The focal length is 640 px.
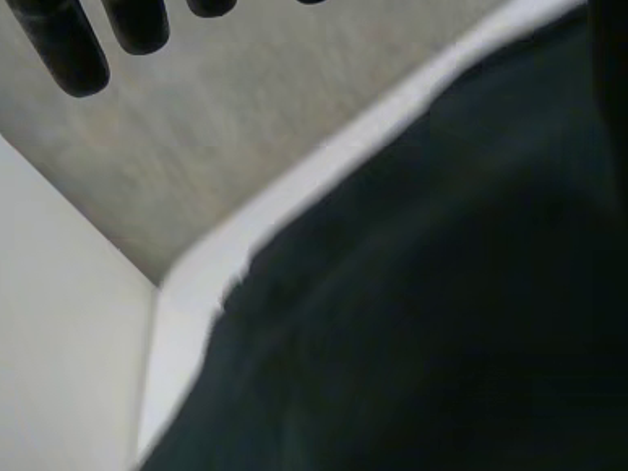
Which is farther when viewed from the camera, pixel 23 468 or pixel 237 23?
pixel 237 23

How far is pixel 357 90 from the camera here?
1.786ft

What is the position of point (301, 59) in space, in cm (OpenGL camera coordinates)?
(-1.0, 14.6, -52.8)

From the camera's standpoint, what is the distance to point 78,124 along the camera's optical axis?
1.714 ft

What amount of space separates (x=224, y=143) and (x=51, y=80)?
0.477ft

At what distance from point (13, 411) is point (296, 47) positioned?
1.110 feet

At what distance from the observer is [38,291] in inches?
17.63

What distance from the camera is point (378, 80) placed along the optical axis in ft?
1.783

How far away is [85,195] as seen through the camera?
21.49 inches

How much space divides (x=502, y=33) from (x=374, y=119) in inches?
4.80

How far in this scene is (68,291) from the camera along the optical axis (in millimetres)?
474

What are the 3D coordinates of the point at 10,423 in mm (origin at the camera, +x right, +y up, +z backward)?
(-178, -110, -376)

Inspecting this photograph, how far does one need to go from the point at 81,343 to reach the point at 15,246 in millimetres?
83

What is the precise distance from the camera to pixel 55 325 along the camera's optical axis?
0.446 m

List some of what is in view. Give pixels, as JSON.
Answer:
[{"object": "shorts", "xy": [456, 405]}]

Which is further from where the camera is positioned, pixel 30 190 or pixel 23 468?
pixel 30 190

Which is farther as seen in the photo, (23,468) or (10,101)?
(10,101)

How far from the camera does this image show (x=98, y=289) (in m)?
0.502
